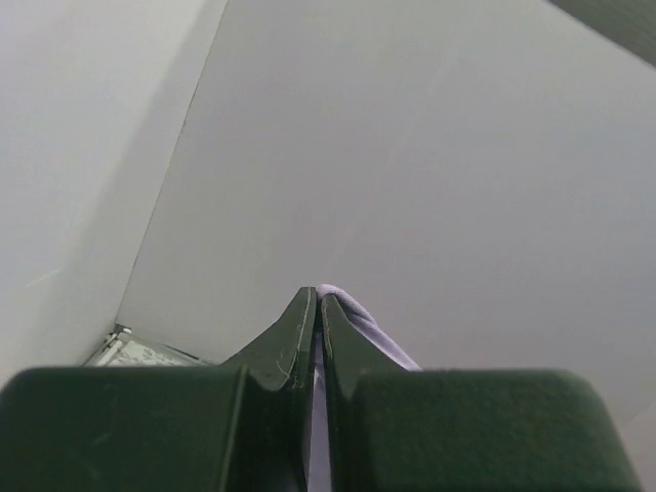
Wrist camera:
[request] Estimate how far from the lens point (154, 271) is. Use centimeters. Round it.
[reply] roughly 90cm
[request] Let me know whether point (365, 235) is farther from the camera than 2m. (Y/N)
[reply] N
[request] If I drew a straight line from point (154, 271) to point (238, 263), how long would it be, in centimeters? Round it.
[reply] roughly 19cm
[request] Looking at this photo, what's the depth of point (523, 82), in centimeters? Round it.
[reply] roughly 73cm
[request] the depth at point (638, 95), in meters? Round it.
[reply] roughly 0.72m
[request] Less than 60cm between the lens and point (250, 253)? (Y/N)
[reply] N
